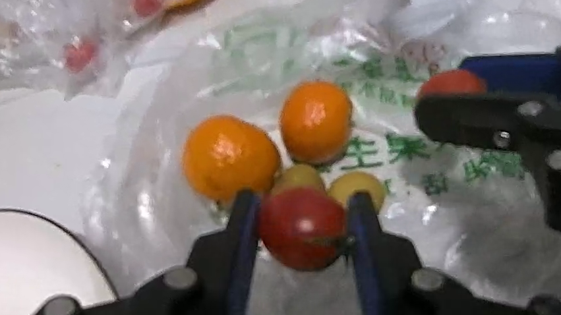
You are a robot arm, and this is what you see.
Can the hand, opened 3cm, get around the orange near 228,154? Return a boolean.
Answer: false
